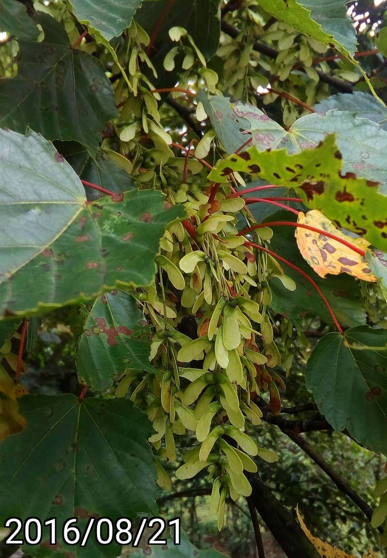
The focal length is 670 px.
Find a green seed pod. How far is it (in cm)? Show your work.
Pixel: (221, 350)
Edge pixels: (219, 326), (223, 367)
Apparent size = √((223 - 219)² + (367 - 326)²) = 41 px
Real size ≈ 1.8 cm
Depth = focal length × real size / apparent size = 670 × 1.8 / 41 = 29.4 cm
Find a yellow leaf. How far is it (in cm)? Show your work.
Pixel: (330, 248)
Edge pixels: (298, 222), (374, 281)
Apparent size = √((374 - 298)² + (281 - 222)²) = 96 px
Real size ≈ 4.8 cm
Depth = focal length × real size / apparent size = 670 × 4.8 / 96 = 33.5 cm
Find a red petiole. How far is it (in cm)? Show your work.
Pixel: (308, 229)
Edge pixels: (243, 229), (365, 252)
Apparent size = √((365 - 243)² + (252 - 229)²) = 124 px
Real size ≈ 6.0 cm
Depth = focal length × real size / apparent size = 670 × 6.0 / 124 = 32.4 cm
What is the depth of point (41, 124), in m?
0.381
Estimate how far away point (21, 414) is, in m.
0.351
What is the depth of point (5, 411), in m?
0.358
